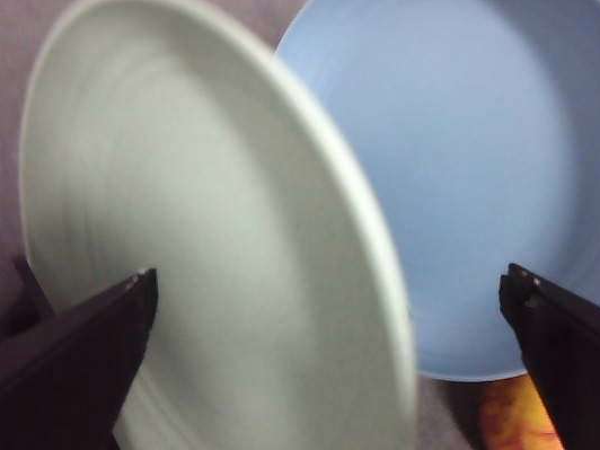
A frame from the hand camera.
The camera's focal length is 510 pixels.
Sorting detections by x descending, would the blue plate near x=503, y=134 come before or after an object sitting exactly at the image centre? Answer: before
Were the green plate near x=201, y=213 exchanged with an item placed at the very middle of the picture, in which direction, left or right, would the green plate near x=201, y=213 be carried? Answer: right
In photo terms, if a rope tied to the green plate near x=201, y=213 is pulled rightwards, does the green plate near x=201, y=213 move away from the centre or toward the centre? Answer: toward the centre
